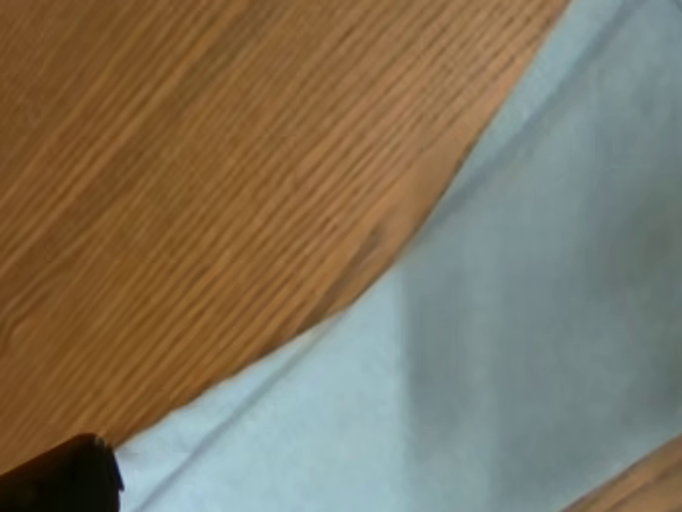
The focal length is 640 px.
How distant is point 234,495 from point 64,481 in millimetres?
185

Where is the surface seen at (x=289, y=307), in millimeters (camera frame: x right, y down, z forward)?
(-18, 19, 239)

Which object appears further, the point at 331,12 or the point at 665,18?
the point at 331,12

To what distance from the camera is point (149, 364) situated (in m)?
0.27

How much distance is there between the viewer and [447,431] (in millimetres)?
222

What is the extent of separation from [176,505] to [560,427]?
15.8cm

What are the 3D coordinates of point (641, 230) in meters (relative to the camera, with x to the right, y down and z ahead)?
(0.093, -0.008, 0.188)

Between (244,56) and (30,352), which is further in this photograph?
(30,352)

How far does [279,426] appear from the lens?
24.7 centimetres

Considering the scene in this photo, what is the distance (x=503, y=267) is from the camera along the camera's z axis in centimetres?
20.6

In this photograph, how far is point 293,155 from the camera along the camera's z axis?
0.23 metres

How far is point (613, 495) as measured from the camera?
0.20m

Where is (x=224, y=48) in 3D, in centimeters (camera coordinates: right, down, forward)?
(-4.1, -7.5, 23.4)

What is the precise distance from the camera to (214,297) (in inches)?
9.89

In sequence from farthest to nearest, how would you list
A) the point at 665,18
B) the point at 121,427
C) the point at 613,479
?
the point at 121,427
the point at 613,479
the point at 665,18

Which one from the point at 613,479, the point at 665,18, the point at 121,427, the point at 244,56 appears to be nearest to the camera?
the point at 665,18

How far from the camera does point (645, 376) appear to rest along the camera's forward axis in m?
0.19

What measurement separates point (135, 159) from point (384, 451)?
0.476ft

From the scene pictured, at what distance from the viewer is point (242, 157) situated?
0.24m

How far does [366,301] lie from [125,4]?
143mm

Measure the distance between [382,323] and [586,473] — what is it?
0.08 m

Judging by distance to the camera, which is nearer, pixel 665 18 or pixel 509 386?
pixel 665 18

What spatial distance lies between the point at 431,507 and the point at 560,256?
3.98 inches
